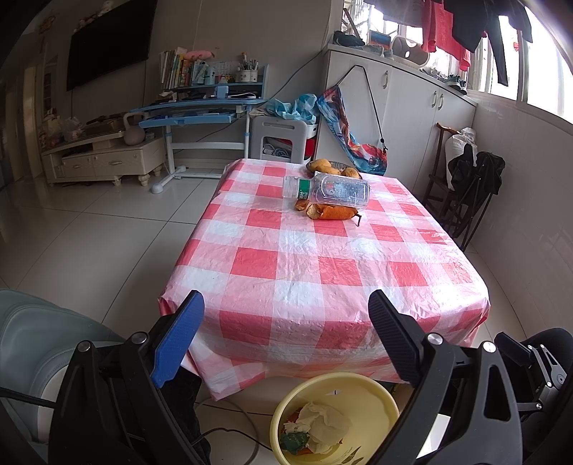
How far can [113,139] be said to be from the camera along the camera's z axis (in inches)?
45.80

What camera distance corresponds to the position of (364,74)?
1.015 meters

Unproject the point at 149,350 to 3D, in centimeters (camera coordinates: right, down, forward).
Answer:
(-5.3, 4.6, 6.5)

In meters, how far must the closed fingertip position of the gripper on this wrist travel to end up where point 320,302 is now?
0.125

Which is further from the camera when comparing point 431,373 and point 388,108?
point 388,108

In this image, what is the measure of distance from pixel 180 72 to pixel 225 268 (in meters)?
1.524

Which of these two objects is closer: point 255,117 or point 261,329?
point 261,329

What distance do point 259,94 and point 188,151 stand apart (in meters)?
0.718

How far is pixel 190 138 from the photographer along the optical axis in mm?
1467

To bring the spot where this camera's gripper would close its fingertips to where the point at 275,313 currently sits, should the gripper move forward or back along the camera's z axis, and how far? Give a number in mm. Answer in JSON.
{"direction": "forward", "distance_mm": 91}

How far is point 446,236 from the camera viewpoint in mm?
385

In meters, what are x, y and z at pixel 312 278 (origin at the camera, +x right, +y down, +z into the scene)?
(0.034, 0.057, 0.272)

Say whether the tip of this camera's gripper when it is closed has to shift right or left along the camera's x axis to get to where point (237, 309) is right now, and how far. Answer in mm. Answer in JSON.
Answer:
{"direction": "left", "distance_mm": 49}

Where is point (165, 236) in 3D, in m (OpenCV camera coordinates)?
(-0.568, 0.021, 0.947)

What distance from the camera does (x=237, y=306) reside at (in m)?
0.222

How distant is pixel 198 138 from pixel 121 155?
0.603 m

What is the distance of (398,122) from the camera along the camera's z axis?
3.859ft

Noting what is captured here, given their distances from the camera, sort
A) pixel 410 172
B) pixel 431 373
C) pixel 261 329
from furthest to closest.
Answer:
1. pixel 410 172
2. pixel 261 329
3. pixel 431 373

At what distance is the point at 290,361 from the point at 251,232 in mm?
199

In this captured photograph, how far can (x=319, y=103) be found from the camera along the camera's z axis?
1117mm

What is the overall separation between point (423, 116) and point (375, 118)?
0.381 metres

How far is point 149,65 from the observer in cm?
110.9

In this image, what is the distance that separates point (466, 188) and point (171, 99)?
1905 mm

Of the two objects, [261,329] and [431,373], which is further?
[261,329]

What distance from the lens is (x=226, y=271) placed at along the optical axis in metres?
0.265

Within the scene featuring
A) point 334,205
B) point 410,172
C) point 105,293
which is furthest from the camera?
point 410,172

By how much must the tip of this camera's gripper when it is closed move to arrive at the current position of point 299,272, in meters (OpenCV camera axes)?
(0.019, 0.016, 0.147)
